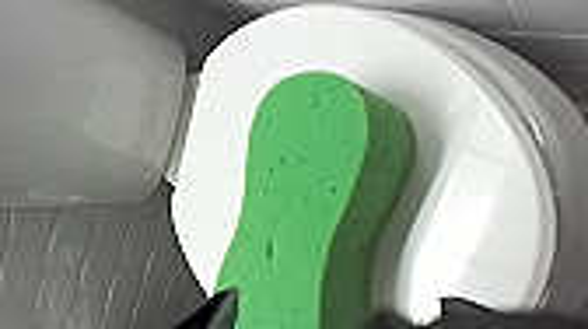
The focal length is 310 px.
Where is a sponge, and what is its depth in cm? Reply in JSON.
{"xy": [306, 201], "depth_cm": 21.8}
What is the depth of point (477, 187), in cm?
18.4
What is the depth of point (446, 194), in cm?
19.6
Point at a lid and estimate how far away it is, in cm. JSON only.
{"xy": [463, 176], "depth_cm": 19.0}
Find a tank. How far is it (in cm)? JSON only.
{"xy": [78, 96], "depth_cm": 47.4}
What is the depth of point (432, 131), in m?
0.21
